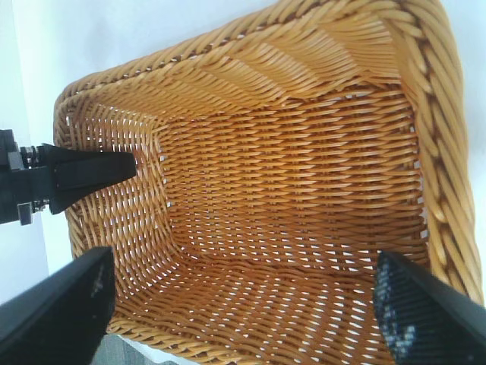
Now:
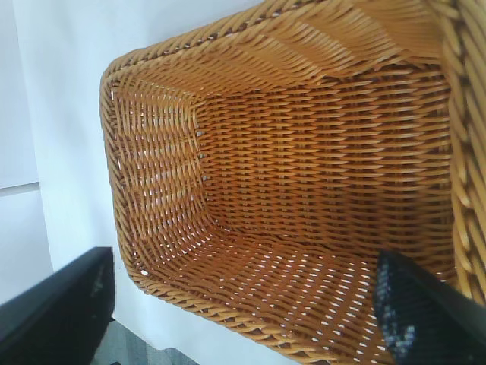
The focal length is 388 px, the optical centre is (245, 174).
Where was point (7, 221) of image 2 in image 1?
out of view
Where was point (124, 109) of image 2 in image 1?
[81, 135]
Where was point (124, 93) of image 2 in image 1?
[80, 118]
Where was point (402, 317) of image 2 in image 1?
on the gripper
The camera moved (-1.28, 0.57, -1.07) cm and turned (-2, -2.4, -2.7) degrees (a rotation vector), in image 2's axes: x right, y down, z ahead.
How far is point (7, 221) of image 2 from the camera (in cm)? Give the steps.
Match in image 1: out of view, so can't triangulate
Estimated depth ≈ 61.8 cm
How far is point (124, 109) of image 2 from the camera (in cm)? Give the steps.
Match in image 1: (81, 135)
Lens distortion: small
Corrected for the turn = (81, 135) rotated by (2, 2.4, 2.7) degrees = (101, 115)
Disparity in x = 101 − 124 = -23 px
Pixels from centre = 101 − 245 = -144 px
Depth = (focal length × move right − pixels from centre × move ahead) / disparity = (388 × (-1.28) − (-144) × (-1.07)) / (-23) = (-496.64 − 154.08) / (-23) = -650.72 / (-23) = 28.3 cm
